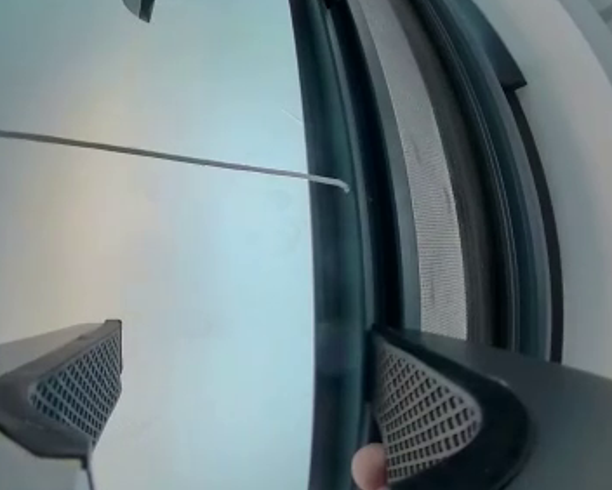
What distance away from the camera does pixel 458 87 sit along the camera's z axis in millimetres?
172

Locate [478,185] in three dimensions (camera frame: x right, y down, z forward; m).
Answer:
(0.119, -0.036, 0.169)

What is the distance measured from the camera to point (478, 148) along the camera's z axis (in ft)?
0.550

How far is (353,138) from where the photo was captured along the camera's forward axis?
0.304 feet

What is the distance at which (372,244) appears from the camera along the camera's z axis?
0.091 meters

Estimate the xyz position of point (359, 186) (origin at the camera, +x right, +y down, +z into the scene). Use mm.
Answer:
(19, -20, 91)

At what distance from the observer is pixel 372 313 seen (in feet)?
0.291

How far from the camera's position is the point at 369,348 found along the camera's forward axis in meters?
0.086

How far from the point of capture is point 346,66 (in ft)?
0.307

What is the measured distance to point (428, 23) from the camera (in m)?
0.176

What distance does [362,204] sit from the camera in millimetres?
91

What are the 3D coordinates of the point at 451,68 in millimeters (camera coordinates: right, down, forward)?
(121, -129, 173)

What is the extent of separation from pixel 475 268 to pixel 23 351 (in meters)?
0.226
